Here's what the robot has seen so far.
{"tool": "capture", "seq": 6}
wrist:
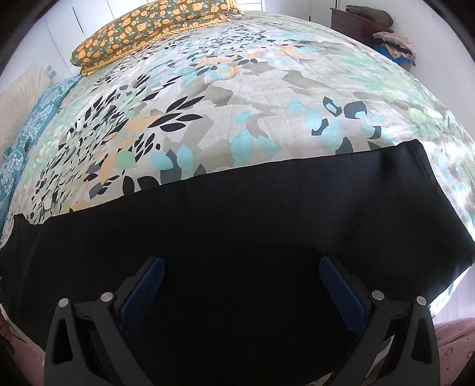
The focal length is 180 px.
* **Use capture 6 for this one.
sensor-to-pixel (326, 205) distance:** 11 cm
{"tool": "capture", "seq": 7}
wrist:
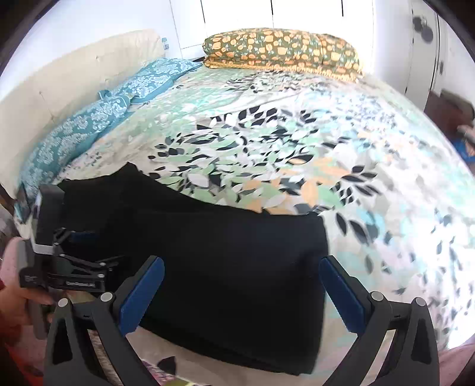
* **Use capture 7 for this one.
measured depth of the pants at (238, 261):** 20 cm
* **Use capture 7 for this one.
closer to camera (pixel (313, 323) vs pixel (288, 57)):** Pixel (313, 323)
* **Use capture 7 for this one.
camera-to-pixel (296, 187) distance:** 27 cm
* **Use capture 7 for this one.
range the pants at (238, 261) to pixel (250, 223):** 5 cm
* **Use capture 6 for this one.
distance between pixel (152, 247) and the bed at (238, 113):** 16 cm
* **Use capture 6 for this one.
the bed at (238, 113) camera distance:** 18 cm
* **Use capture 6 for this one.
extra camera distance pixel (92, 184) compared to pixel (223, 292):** 7 cm
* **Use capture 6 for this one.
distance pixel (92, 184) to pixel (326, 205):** 25 cm
